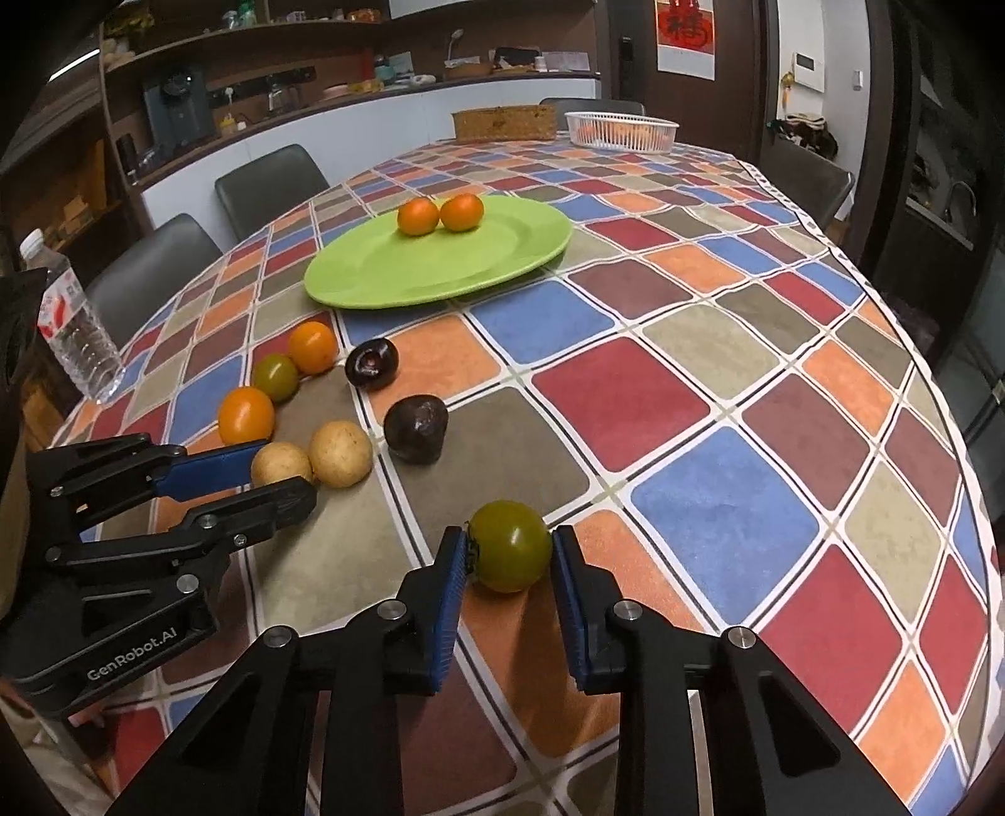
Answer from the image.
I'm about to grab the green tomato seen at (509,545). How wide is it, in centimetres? 2.3
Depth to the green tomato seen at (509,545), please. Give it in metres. 0.109
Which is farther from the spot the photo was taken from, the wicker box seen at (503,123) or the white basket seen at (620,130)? wicker box
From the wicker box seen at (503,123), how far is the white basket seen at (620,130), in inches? 12.1
